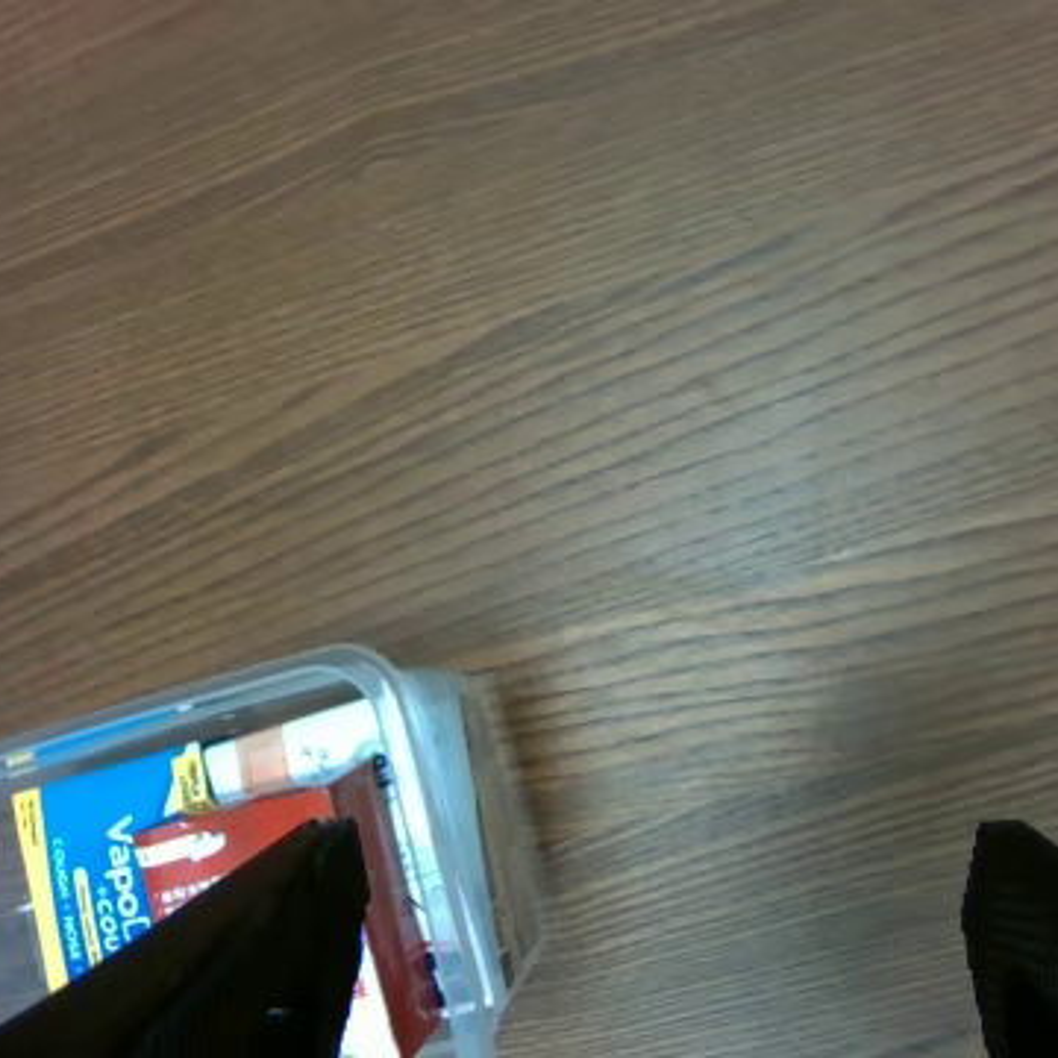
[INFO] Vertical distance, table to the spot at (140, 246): 0.0 cm
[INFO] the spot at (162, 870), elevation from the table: 7.5 cm
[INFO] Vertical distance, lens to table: 34.6 cm
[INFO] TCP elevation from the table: 25.0 cm
